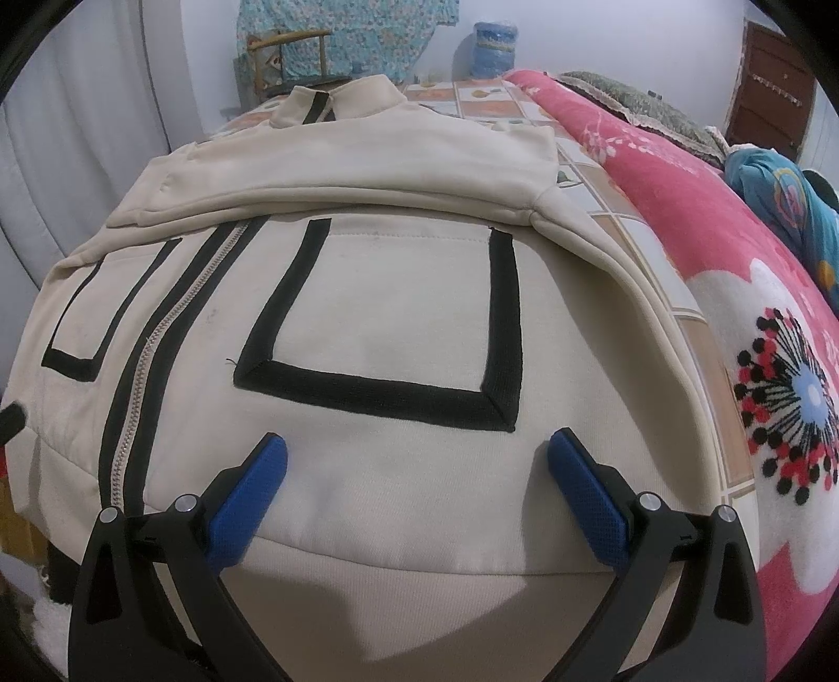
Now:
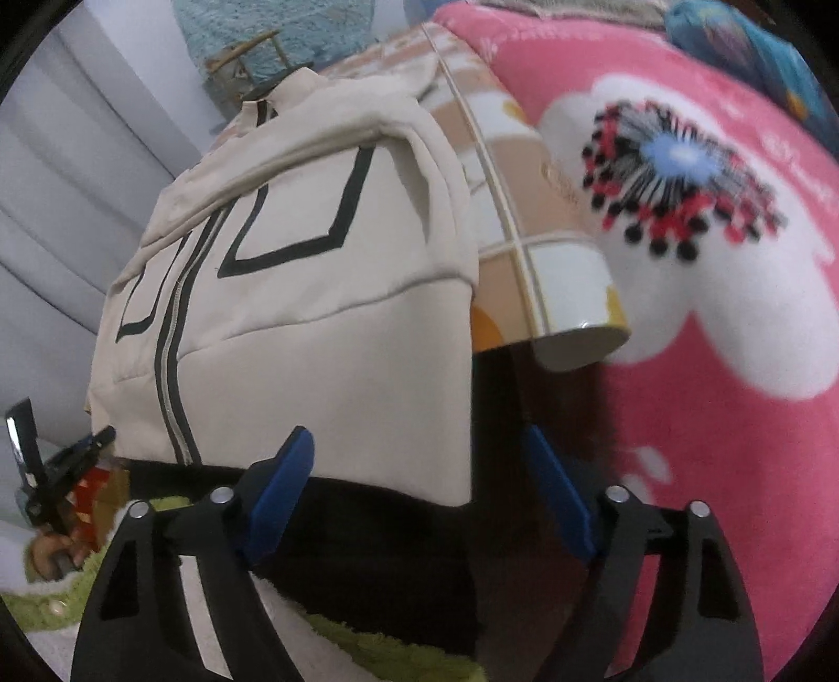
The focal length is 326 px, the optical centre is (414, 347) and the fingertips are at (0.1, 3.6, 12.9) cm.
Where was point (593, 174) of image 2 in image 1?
[746, 387]
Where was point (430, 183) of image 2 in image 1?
[687, 391]
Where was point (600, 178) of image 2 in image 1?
[752, 395]
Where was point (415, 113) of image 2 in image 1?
[589, 222]
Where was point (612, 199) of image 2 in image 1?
[759, 424]
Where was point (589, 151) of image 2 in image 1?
[746, 357]
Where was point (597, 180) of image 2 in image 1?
[749, 396]
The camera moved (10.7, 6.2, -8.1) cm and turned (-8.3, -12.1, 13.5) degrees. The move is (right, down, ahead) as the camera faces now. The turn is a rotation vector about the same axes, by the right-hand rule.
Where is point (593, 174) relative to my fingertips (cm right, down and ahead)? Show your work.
In image 1: (746, 387)
Lens distortion: too large to triangulate
Depth by eye ≈ 14.8 cm
Right of the camera ≈ 10.4 cm
Down from the camera ≈ -10.0 cm
Offset = (right, down, depth) - fingertips = (10.4, -10.0, 14.8) - (0.1, 3.6, 12.9) = (10.3, -13.6, 1.9) cm
If I closed now, would that point be between the fingertips? no
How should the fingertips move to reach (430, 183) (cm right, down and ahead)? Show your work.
In image 1: (687, 391)
Lens distortion: too large to triangulate
Depth by eye ≈ 14.8 cm
Right of the camera ≈ 0.8 cm
Down from the camera ≈ -8.2 cm
Offset = (right, down, depth) - fingertips = (0.8, -8.2, 14.8) - (0.1, 3.6, 12.9) = (0.7, -11.8, 1.9) cm
If I closed now, would that point be between the fingertips? no
